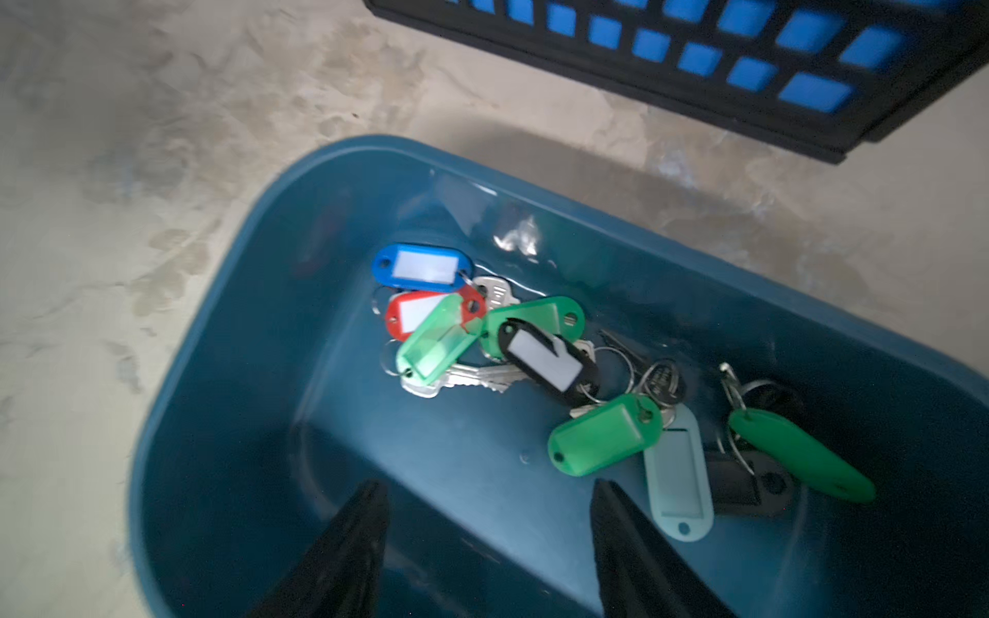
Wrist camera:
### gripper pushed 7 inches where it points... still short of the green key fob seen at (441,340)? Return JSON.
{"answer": false}

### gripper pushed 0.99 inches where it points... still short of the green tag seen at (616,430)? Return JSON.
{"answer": true}

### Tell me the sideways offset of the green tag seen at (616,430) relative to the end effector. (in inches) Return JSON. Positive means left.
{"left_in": -2.0}

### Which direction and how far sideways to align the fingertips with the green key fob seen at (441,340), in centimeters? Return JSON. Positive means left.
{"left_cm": 2.4}

